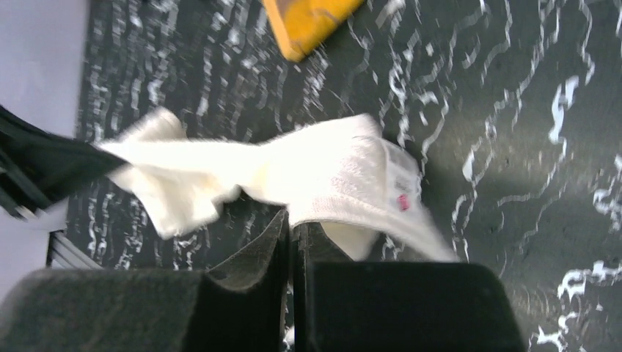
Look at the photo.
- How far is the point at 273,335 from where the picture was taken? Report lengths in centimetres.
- 8.2 cm
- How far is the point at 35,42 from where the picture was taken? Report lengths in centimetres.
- 60.7 cm
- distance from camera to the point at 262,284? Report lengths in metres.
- 0.063 m
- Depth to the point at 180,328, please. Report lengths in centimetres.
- 3.1 cm
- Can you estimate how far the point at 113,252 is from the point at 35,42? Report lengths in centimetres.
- 43.2 cm
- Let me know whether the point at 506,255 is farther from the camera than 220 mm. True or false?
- true
